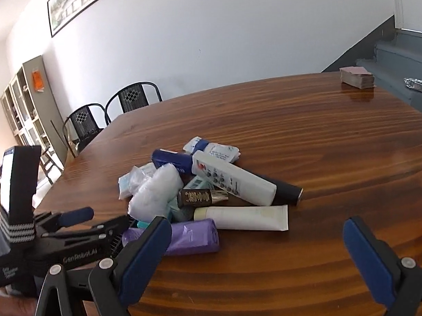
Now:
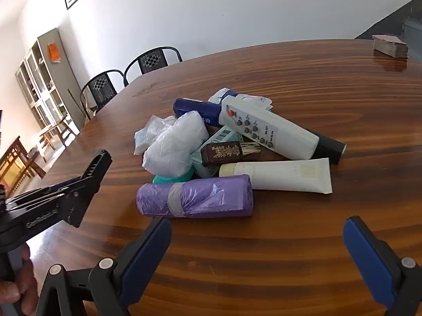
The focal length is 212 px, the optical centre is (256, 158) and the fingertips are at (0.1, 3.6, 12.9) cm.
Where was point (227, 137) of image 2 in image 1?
[199, 185]
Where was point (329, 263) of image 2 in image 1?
[287, 291]
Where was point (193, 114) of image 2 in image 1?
[169, 167]
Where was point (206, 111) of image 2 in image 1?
[181, 162]
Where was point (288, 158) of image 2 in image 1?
[251, 203]
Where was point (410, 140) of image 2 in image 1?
[369, 175]
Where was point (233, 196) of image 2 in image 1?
[200, 234]
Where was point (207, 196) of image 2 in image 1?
[180, 235]
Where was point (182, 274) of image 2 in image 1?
[167, 303]
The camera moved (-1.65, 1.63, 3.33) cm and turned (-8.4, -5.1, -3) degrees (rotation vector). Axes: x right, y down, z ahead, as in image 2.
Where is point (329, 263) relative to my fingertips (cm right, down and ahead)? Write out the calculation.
Match in image 1: (287, 291)
Lens distortion: too large to triangulate
Estimated depth ≈ 13.2 cm
Right of the camera ≈ 5.2 cm
Down from the camera ≈ 7.6 cm
From the fingertips = (right, down, depth) - fingertips = (5.2, 7.6, 13.2) - (0.1, 3.6, 12.9) = (5.1, 4.0, 0.3) cm
If I closed now, would that point be between the fingertips? no
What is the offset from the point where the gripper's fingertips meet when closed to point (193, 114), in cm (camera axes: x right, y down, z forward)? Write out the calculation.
Match in image 1: (169, 167)
Lens distortion: too large to triangulate
Estimated depth ≈ 21.9 cm
Right of the camera ≈ -6.8 cm
Down from the camera ≈ -4.7 cm
From the fingertips = (right, down, depth) - fingertips = (-6.8, -4.7, 21.9) - (0.1, 3.6, 12.9) = (-6.9, -8.3, 9.0) cm
If I closed now, would that point be between the fingertips? no
